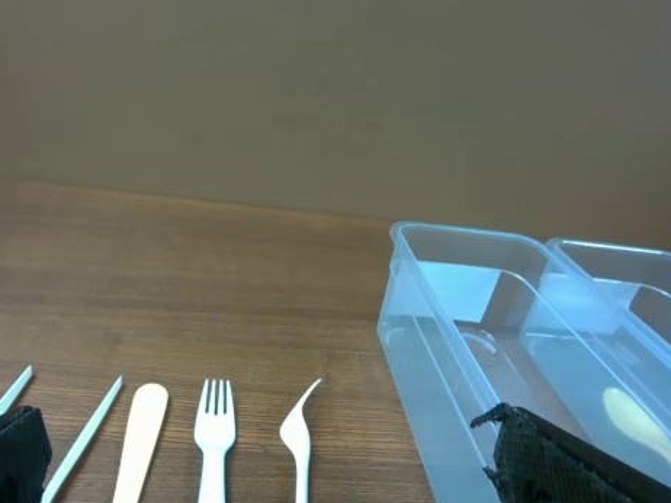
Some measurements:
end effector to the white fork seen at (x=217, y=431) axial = 152 mm
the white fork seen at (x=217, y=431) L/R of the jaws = left
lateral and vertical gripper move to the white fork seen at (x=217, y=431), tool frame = left: 36 mm, then down: 157 mm
